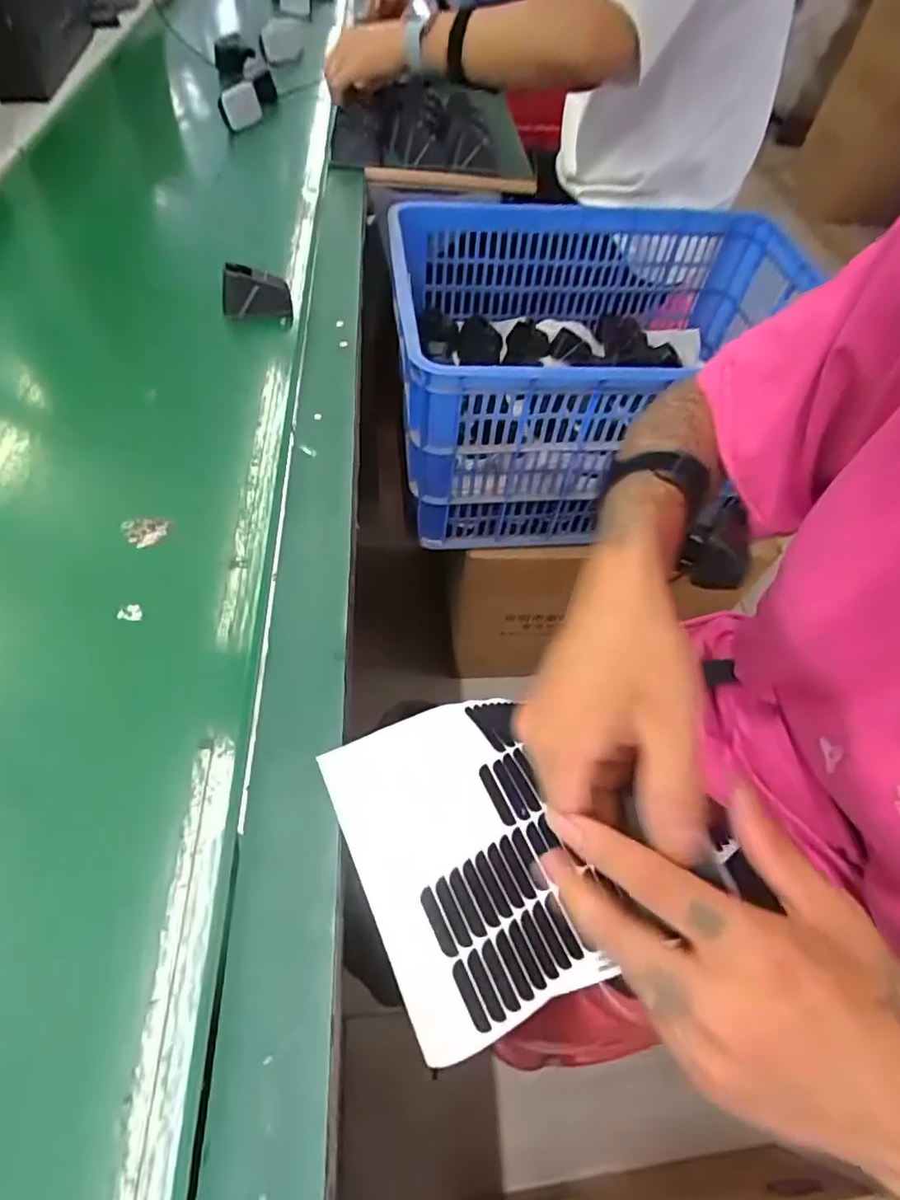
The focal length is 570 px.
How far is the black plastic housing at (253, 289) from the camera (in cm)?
57.9
